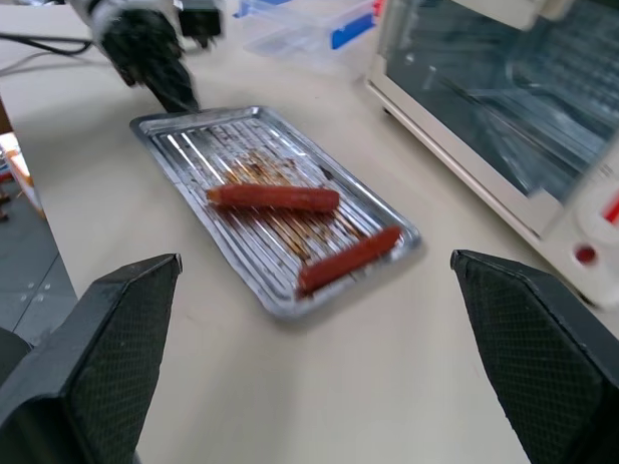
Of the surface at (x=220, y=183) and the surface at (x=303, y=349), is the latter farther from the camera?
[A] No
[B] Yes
[A] No
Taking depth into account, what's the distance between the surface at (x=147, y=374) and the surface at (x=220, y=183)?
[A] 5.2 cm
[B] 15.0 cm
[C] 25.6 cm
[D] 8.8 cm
[C] 25.6 cm
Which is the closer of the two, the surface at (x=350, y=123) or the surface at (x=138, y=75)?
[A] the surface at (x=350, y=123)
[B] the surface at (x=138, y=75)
[B] the surface at (x=138, y=75)
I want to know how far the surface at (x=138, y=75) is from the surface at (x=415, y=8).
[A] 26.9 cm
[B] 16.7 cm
[A] 26.9 cm
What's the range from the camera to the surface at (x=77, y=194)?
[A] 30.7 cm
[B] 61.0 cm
[A] 30.7 cm
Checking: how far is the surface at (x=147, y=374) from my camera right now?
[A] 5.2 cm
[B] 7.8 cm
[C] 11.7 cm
[B] 7.8 cm
